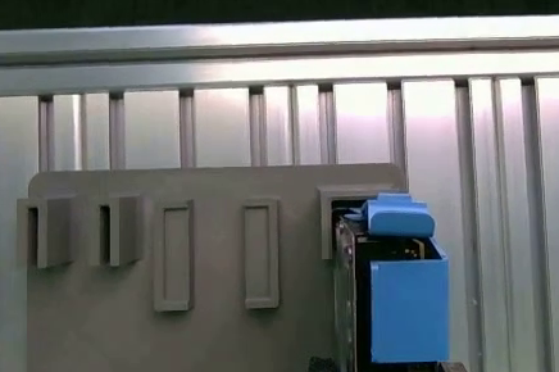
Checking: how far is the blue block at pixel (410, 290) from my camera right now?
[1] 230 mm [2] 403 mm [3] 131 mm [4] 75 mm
3

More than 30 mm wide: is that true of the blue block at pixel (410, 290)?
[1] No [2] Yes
1

